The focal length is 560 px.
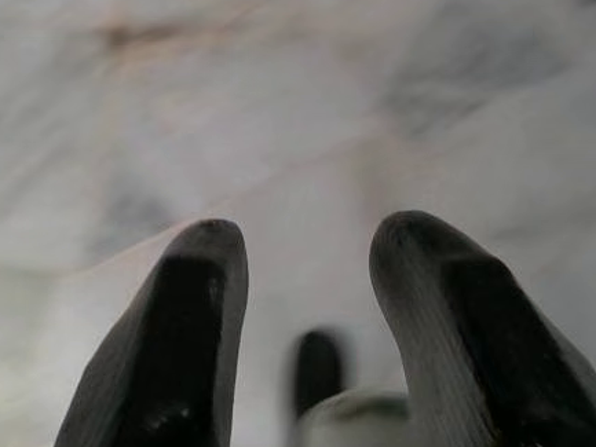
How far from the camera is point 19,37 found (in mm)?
748

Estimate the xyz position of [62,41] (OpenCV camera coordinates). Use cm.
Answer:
(-32.3, -24.9, 74.3)

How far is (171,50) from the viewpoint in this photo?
73.7 cm

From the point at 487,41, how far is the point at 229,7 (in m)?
0.36

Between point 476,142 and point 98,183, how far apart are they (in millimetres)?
495

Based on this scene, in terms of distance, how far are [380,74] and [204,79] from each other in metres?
0.23

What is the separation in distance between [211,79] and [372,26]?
0.23 metres

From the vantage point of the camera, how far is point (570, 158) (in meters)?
0.77

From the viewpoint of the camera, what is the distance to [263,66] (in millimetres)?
738

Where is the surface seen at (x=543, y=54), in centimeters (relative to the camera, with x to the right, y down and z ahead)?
(33.5, -23.2, 77.2)

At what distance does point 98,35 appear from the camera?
2.436 ft

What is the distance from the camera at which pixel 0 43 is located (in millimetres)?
748

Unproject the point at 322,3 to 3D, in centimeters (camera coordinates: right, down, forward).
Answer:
(3.4, -30.2, 75.8)

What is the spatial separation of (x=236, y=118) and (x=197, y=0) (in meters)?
0.18

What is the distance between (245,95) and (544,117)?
15.90 inches

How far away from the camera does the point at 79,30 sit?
29.32 inches

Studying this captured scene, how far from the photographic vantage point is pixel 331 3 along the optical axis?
759 millimetres

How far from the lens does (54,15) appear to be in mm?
750
